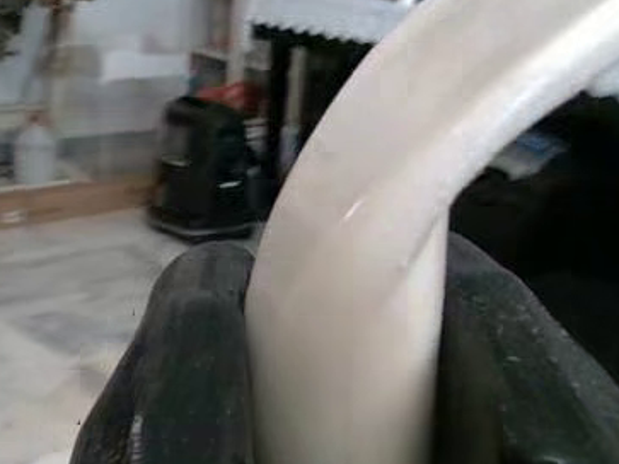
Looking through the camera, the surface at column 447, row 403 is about 0.07 m away.
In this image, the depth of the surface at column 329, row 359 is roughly 0.07 m.
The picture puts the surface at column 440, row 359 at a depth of 0.07 m.
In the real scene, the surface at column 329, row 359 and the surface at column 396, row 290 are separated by 0.01 m, point to point.
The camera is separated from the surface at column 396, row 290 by 0.06 m.
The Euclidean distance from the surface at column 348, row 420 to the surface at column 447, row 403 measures 0.01 m.
